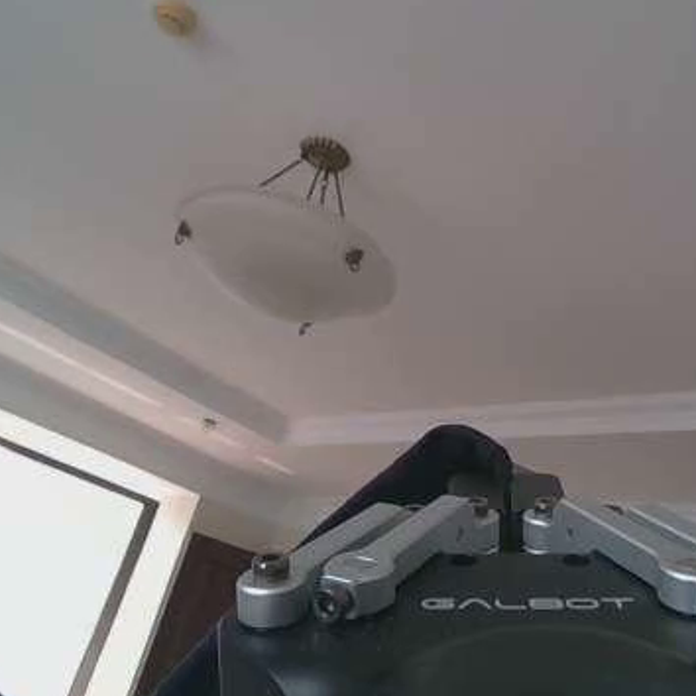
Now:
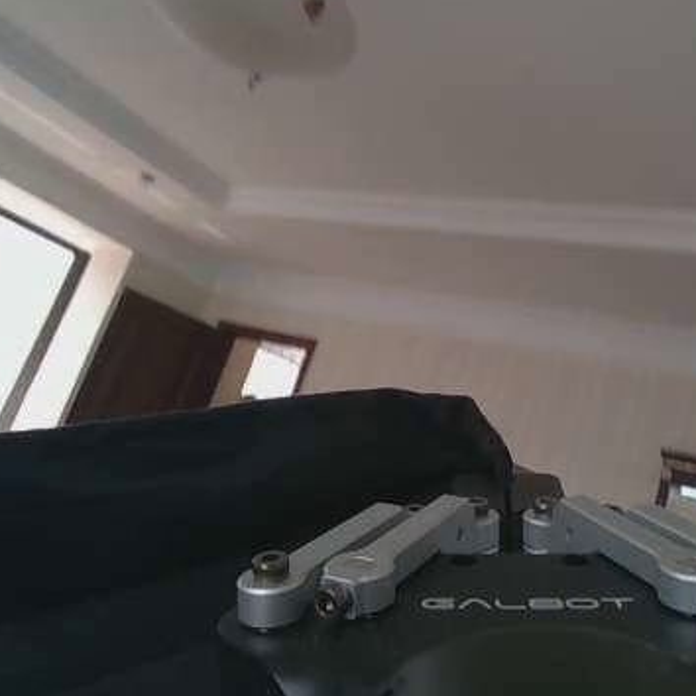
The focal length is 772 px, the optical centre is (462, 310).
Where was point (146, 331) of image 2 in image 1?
[214, 574]
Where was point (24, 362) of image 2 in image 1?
[97, 623]
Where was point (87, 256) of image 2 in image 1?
[155, 505]
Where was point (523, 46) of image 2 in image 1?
[552, 259]
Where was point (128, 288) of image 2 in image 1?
[196, 532]
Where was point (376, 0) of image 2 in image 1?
[410, 239]
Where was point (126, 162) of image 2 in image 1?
[189, 410]
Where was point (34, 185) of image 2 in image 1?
[105, 443]
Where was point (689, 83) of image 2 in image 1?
out of view
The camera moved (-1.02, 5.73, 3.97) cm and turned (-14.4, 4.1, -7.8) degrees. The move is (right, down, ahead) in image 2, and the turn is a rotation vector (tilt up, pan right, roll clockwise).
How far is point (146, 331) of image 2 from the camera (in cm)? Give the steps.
Match in image 1: (214, 574)
Lens distortion: small
Without the rotation = (214, 574) rotated by (14.4, -4.1, 7.8) degrees = (144, 337)
Disparity in y = 337 - 331 = 6 px, too small to triangulate
Depth ≈ 494.3 cm
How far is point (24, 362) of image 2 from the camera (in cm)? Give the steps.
Match in image 1: (97, 623)
Lens distortion: small
Without the rotation = (97, 623) rotated by (14.4, -4.1, 7.8) degrees = (25, 368)
Disparity in y = 368 - 362 = 6 px, too small to triangulate
Depth ≈ 481.6 cm
